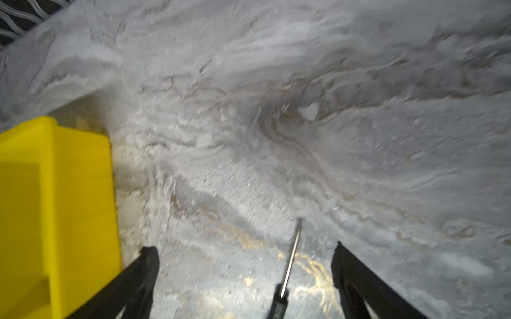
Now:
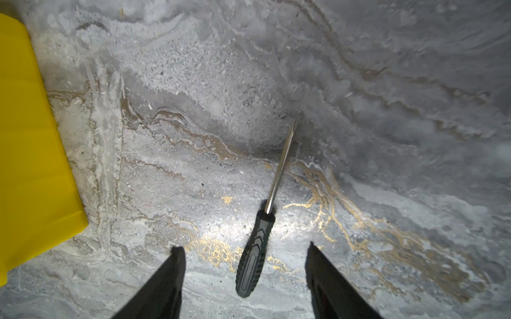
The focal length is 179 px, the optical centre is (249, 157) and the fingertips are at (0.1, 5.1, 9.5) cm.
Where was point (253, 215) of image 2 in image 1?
[270, 297]
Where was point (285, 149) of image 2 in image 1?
[294, 244]
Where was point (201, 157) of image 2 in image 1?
[229, 244]
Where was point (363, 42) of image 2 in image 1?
[341, 176]
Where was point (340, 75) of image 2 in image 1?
[328, 195]
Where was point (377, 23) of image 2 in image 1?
[348, 166]
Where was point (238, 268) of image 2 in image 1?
out of view
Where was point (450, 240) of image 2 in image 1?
out of view
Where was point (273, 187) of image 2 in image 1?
[286, 273]
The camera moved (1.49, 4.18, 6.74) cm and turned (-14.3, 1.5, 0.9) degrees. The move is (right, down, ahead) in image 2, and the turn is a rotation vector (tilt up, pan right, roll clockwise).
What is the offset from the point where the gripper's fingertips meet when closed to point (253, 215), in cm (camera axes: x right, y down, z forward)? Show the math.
Same point in image 1: (270, 297)
Lens distortion: small, but non-square pixels can throw off triangulation
Estimated depth ≈ 15.7 cm
Right of the camera ≈ 0.4 cm
Down from the camera ≈ 4.8 cm
From the fingertips = (right, down, depth) - fingertips = (0.4, 4.8, 15.7) - (0.1, 5.1, 9.5) = (0.3, -0.3, 6.2) cm
Would the fingertips close on that exact spot? no
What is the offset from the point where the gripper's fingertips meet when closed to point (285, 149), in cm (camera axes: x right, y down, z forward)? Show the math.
Same point in image 1: (294, 244)
Lens distortion: small, but non-square pixels can throw off triangulation
Estimated depth ≈ 13.7 cm
Right of the camera = (x - centre x) × depth / focal length = (285 - 249) × 13.7 / 179 = 2.8 cm
Down from the camera = (y - centre y) × depth / focal length = (149 - 157) × 13.7 / 179 = -0.6 cm
From the fingertips = (right, down, depth) - fingertips = (2.8, -0.6, 13.7) - (0.1, 5.1, 9.5) = (2.7, -5.7, 4.2) cm
Would the fingertips close on that exact spot? no
